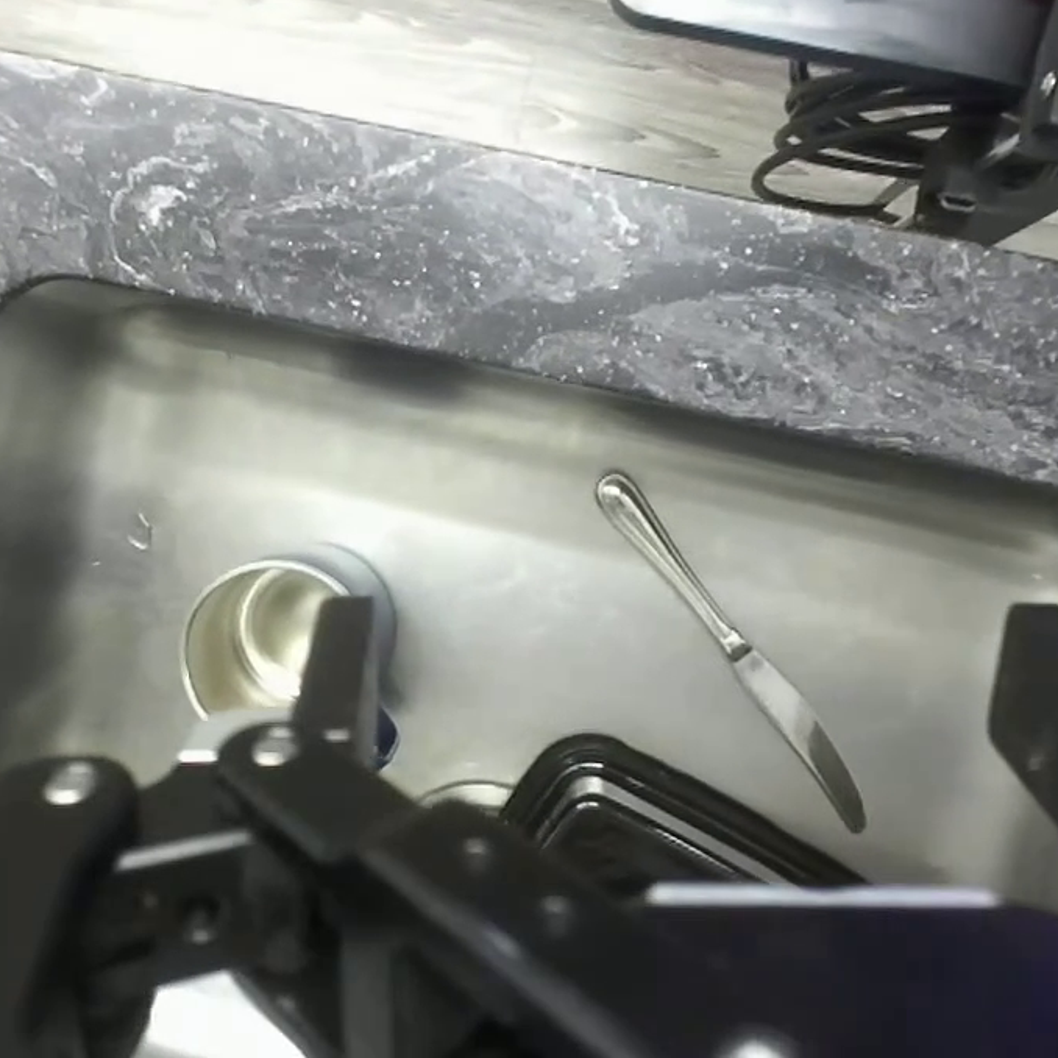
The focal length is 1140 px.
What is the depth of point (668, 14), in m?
0.44
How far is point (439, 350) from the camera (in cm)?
46.4
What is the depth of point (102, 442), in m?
0.61
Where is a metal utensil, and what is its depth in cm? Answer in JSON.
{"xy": [624, 506], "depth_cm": 59.9}
